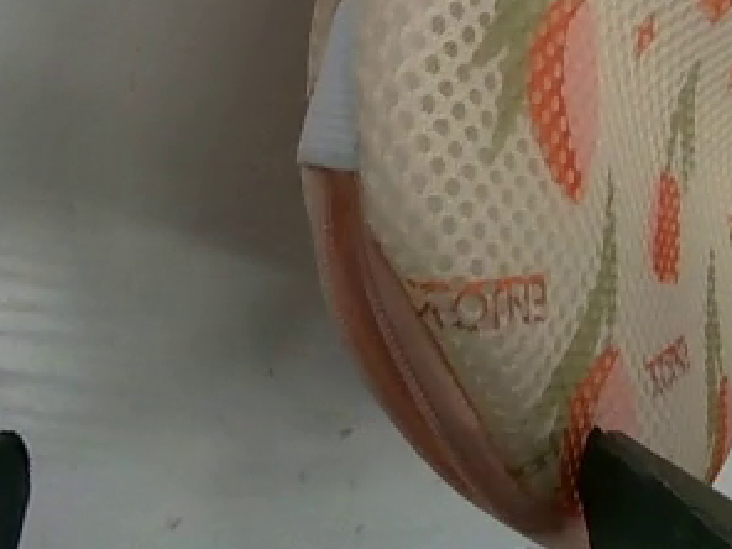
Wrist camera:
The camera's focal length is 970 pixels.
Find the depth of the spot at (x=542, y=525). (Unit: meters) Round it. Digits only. 0.15
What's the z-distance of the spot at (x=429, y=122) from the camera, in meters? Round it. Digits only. 0.12
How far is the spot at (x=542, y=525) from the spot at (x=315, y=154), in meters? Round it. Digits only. 0.07
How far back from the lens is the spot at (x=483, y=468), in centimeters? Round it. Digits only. 14
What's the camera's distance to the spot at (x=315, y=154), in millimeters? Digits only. 127
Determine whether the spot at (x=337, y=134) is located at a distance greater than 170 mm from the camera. no
